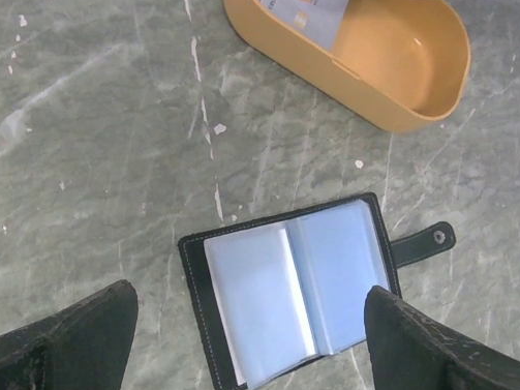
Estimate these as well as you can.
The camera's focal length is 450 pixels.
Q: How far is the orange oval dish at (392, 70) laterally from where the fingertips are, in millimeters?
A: Right 105 millimeters.
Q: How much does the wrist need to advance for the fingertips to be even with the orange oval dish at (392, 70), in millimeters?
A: Approx. 254 millimeters.
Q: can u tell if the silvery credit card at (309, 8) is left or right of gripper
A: Right.
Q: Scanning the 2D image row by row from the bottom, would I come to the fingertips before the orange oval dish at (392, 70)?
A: Yes.
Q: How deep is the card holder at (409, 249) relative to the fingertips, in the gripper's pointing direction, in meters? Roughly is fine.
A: Approx. 0.14 meters.
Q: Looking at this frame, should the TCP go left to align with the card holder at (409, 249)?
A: No.
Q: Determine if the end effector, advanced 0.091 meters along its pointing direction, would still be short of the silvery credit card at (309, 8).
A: Yes.
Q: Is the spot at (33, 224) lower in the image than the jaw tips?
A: No.
